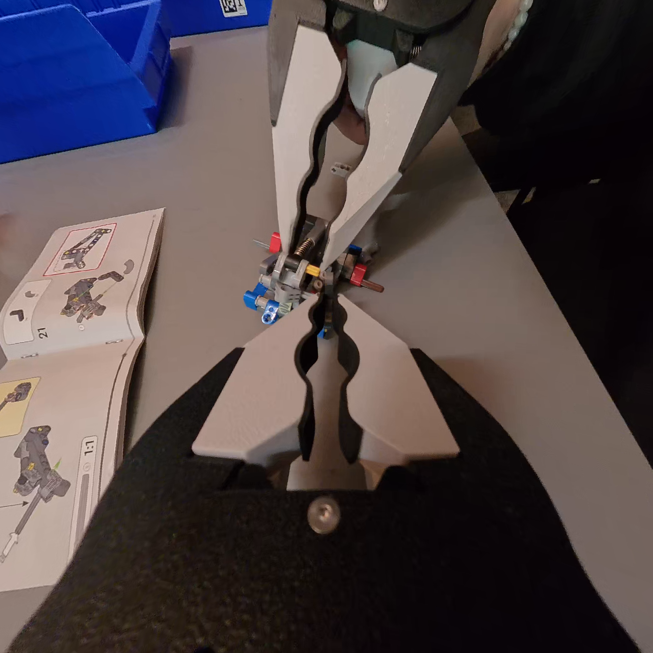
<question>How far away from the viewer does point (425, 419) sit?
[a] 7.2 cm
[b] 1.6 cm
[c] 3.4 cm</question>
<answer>a</answer>
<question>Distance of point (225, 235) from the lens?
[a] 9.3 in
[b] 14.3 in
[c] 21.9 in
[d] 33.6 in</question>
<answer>a</answer>
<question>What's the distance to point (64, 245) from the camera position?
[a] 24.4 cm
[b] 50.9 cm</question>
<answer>a</answer>
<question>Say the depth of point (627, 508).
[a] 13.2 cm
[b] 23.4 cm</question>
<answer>a</answer>
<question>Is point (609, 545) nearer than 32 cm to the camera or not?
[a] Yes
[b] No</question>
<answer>a</answer>
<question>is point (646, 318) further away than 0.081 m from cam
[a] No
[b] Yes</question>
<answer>b</answer>
